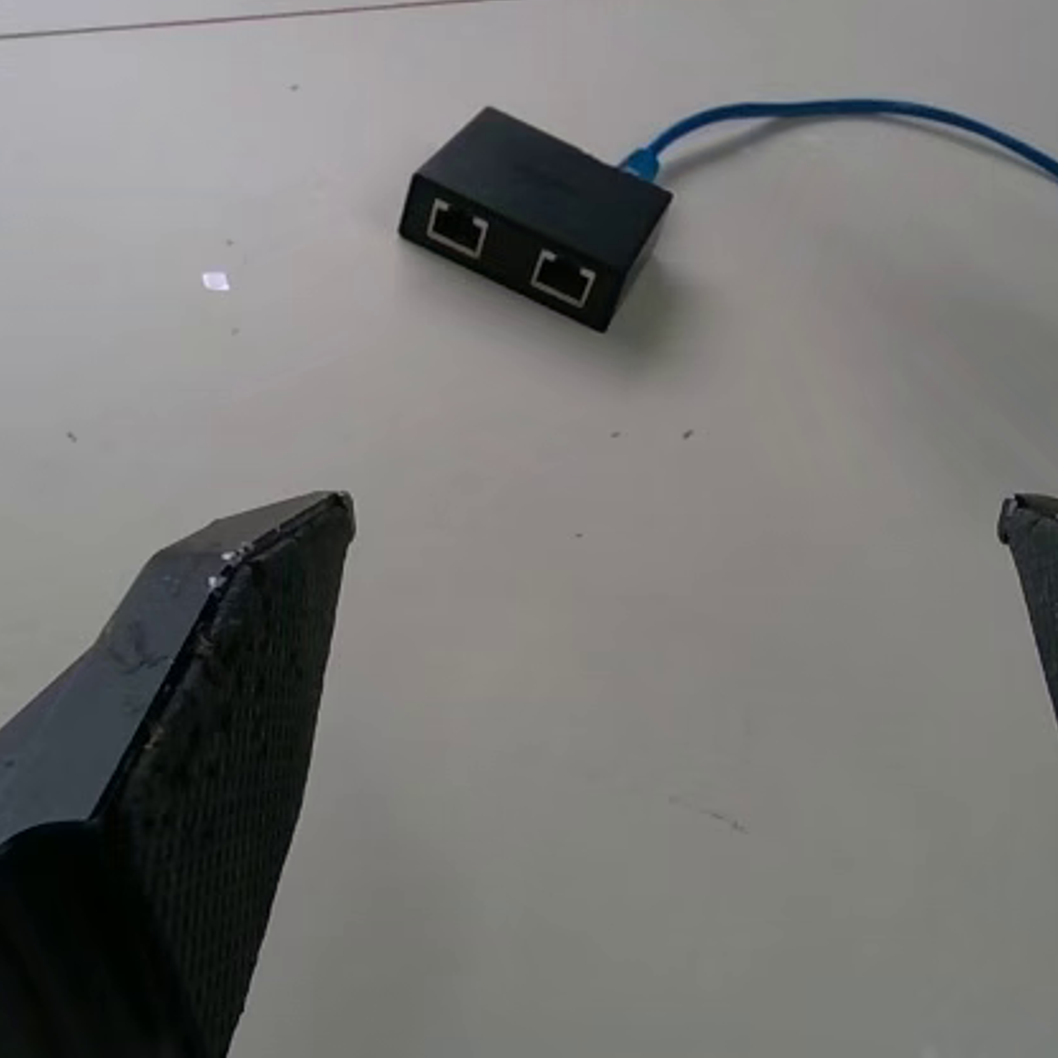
lens-to-small black box located at (522, 207) distance ... 23.4 centimeters
the small black box located at (522, 207) grip opening ... 5.5 centimeters
